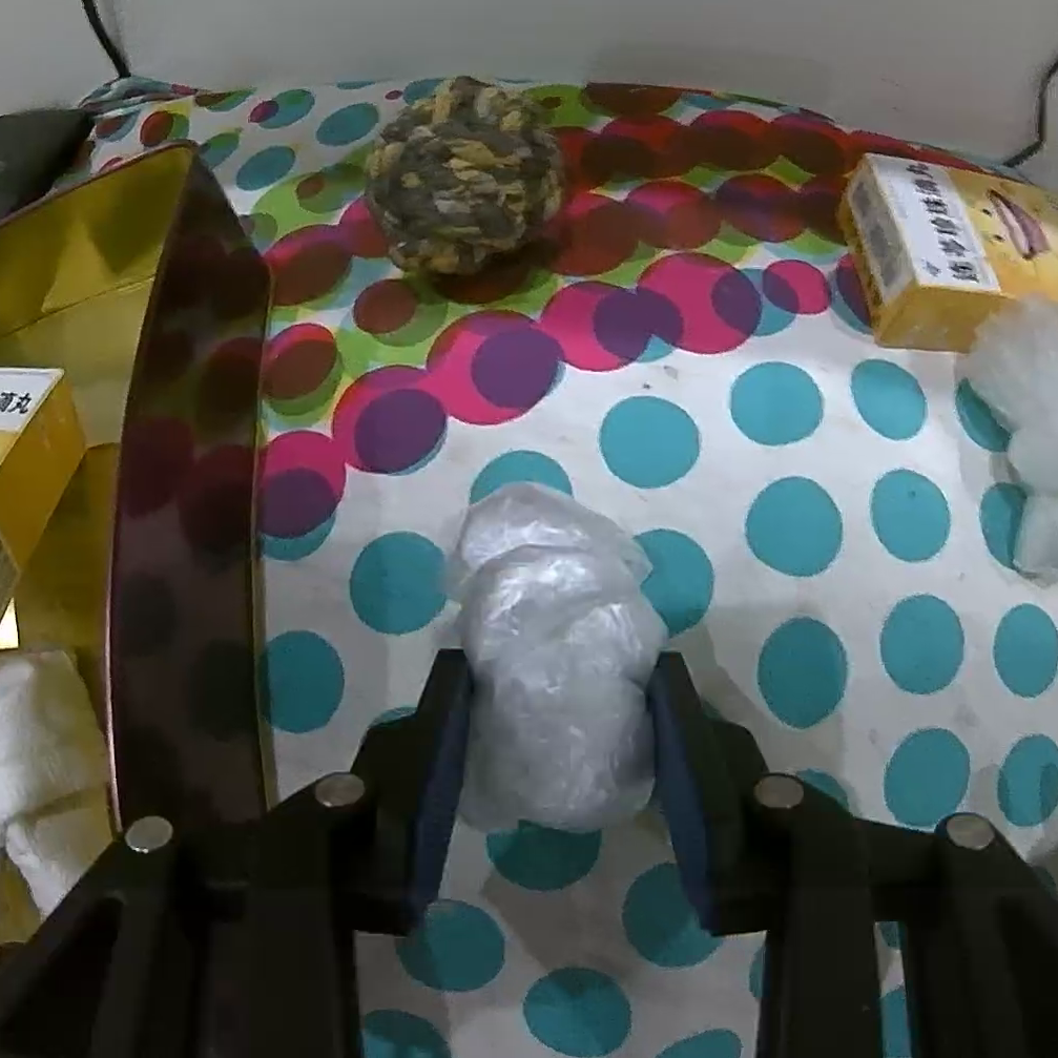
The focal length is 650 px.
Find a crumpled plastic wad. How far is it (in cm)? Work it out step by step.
Pixel: (560, 676)
Opposite edges: (467, 658), (658, 656)
Size in pixels = sqrt((658 - 467)^2 + (658 - 656)^2) = 191 px
Real size ≈ 3.5 cm
Distance = focal length * real size / size in pixels = 650 * 3.5 / 191 = 11.9 cm
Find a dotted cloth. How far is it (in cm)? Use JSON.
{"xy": [779, 526], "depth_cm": 14.7}
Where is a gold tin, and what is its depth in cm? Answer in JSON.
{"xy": [192, 444], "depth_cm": 12.6}
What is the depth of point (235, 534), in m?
0.14
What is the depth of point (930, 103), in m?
0.18
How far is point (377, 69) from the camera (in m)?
0.22
